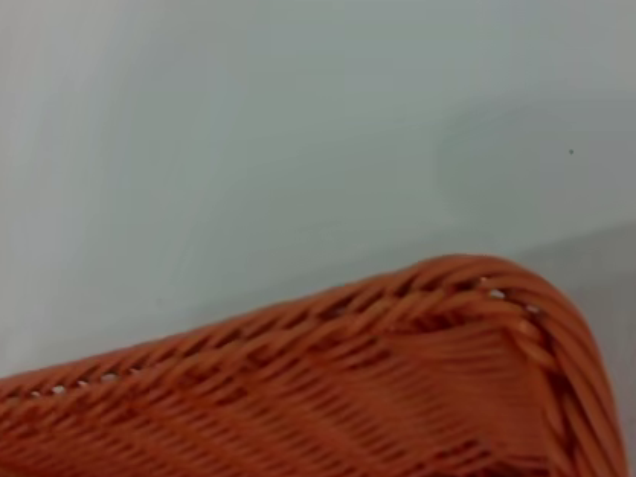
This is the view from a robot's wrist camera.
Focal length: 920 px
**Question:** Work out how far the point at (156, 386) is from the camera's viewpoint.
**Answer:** About 30.7 cm.

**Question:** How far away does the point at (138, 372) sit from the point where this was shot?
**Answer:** About 30.9 cm.

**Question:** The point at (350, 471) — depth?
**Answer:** About 33.9 cm.

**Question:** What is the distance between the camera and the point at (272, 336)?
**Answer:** About 27.8 cm.

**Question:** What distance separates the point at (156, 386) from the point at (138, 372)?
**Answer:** About 0.8 cm.

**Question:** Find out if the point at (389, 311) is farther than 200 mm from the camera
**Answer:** Yes.

